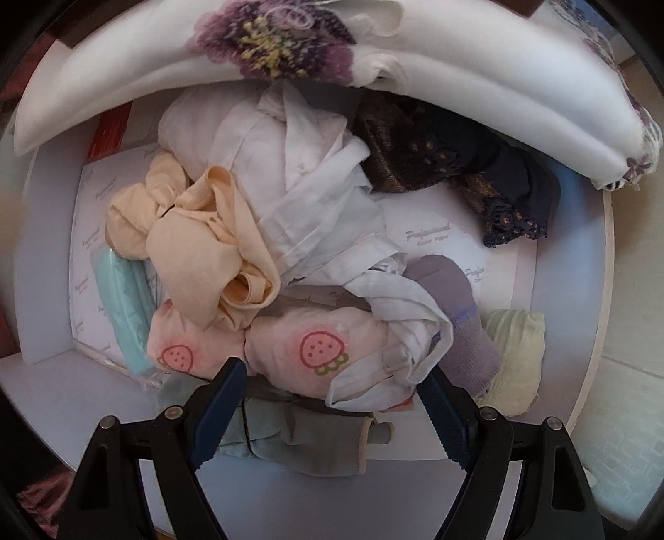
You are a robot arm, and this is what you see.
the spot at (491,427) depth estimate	0.056 meters
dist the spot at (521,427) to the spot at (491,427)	0.014 meters
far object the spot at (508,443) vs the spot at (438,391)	The spot at (438,391)
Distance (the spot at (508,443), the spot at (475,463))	0.014 meters
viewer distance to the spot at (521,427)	0.055 meters
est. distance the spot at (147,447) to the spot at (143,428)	0.008 meters
